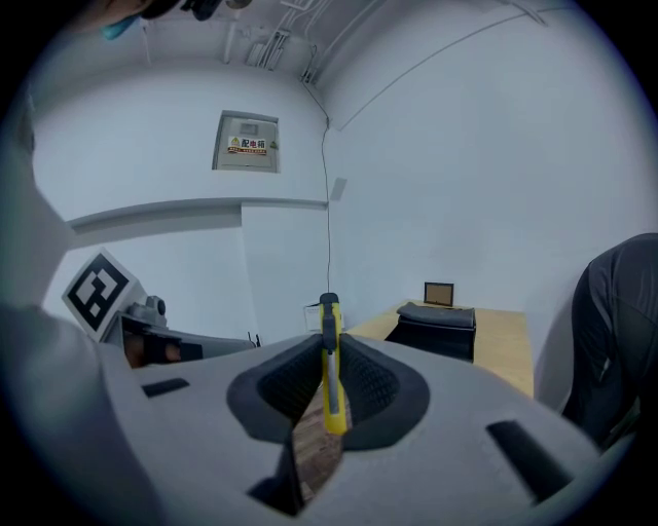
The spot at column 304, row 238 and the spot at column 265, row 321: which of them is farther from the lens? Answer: spot at column 304, row 238
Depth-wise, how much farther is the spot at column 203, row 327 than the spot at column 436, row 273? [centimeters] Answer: 11.7
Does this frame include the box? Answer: Yes
